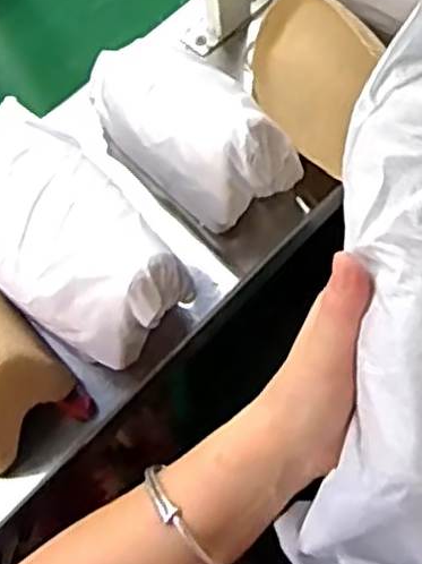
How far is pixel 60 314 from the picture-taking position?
0.514m

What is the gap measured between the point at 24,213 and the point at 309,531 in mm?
265

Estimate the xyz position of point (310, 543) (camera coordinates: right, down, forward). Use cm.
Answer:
(4.8, 12.3, 39.6)

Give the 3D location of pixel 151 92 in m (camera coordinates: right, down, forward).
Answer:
(-0.046, -0.146, 0.575)

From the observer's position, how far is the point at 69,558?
42.2cm

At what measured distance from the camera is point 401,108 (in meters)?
0.339

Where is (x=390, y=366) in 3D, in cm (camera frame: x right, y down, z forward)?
(7.7, 3.4, 33.8)

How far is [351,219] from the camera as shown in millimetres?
358

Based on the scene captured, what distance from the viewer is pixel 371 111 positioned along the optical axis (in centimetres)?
34.4

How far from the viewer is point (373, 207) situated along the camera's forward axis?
1.139 feet

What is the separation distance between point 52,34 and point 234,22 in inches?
7.54

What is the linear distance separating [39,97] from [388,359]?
490 mm

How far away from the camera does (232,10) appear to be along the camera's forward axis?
2.158 feet

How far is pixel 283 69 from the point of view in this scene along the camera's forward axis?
64.9 cm

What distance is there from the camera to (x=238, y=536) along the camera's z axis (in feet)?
1.364
